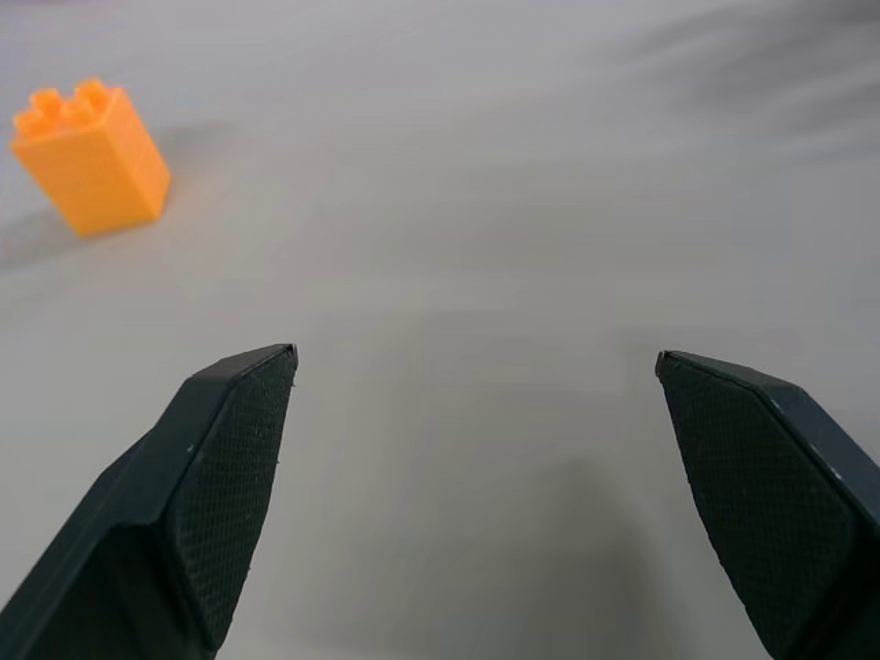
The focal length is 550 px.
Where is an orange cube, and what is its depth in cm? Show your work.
Location: (91, 154)
Edge pixels: (40, 187), (144, 128)
Span in the image = √((144 - 40)² + (187 - 128)²) = 120 px
Physical span ≈ 4.5 cm
Depth = focal length · physical span / span in the image = 550 · 4.5 / 120 = 20.6 cm
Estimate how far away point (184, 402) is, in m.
0.07
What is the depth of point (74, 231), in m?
0.22
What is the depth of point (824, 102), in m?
0.20
